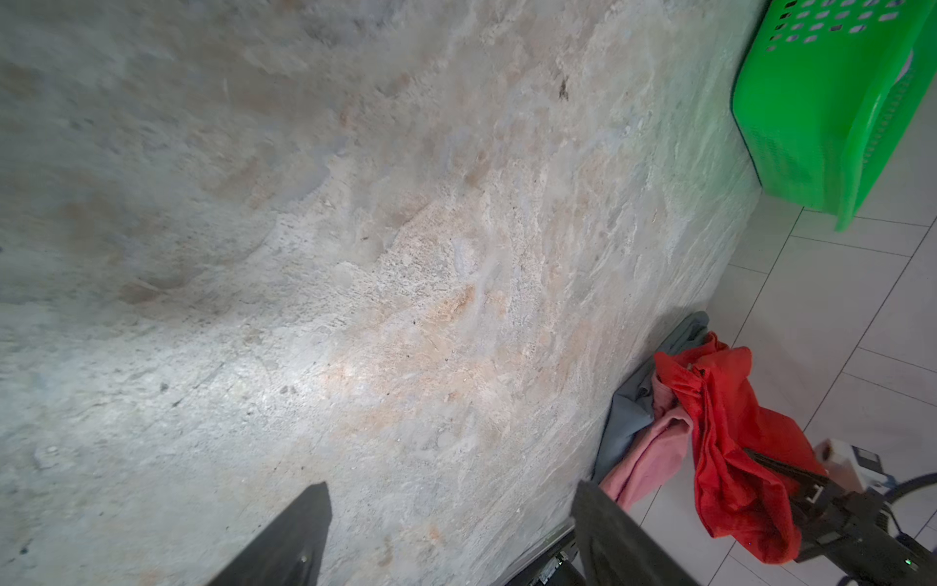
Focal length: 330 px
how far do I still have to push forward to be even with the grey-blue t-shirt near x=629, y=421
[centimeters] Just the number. 21.8
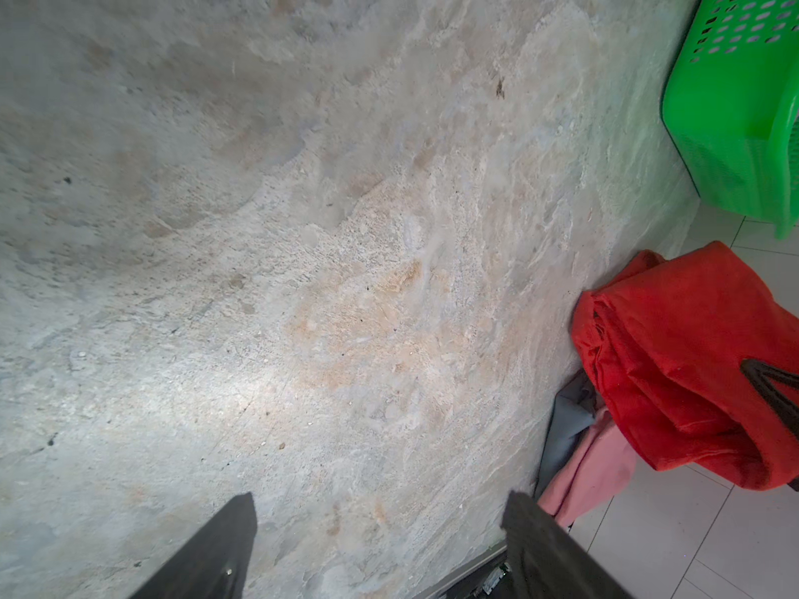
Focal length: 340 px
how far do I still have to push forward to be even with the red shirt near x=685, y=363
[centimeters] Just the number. 20.3
